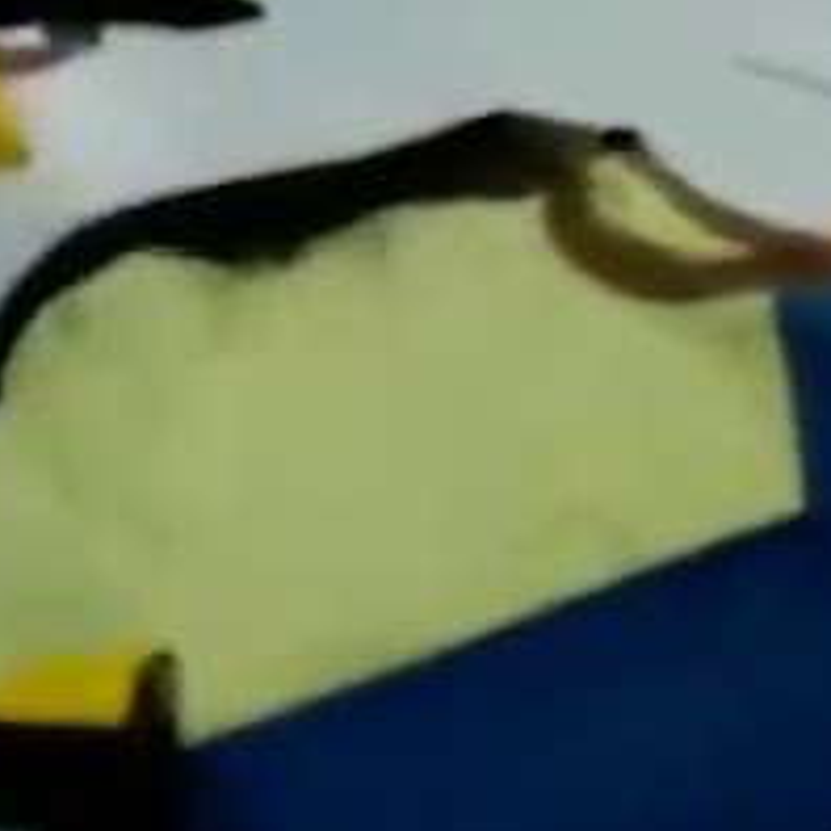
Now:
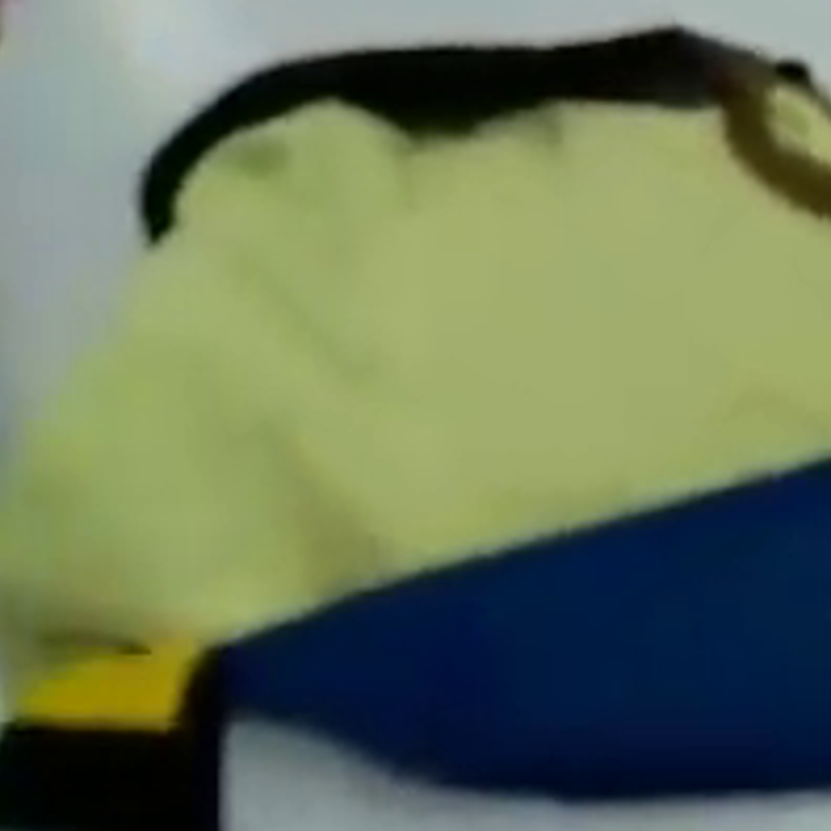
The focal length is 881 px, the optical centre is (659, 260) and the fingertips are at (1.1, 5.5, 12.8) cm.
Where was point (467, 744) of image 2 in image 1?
out of view
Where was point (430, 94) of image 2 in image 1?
[240, 226]
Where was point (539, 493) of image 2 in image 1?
[349, 636]
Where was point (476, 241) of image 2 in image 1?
[293, 375]
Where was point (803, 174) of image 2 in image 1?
[622, 254]
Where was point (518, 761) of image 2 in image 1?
out of view
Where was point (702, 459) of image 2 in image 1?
[509, 590]
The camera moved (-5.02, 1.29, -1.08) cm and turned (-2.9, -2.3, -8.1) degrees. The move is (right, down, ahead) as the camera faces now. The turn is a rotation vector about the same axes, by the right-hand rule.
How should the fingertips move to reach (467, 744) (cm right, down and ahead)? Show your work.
Match in image 1: out of view, so can't triangulate
Depth ≈ 14.9 cm
Right of the camera ≈ -3.7 cm
Down from the camera ≈ 9.3 cm
From the fingertips = (right, down, depth) - fingertips = (-3.7, 9.3, 14.9) - (1.1, 5.5, 12.8) = (-4.8, 3.8, 2.1) cm
Would the fingertips close on that exact spot? no
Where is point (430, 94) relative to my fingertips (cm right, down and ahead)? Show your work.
Match in image 1: (240, 226)
Lens distortion: too large to triangulate
Depth ≈ 32.5 cm
Right of the camera ≈ -8.8 cm
Down from the camera ≈ -6.4 cm
From the fingertips = (right, down, depth) - fingertips = (-8.8, -6.4, 32.5) - (1.1, 5.5, 12.8) = (-9.9, -11.9, 19.7) cm
Would the fingertips close on that exact spot? no
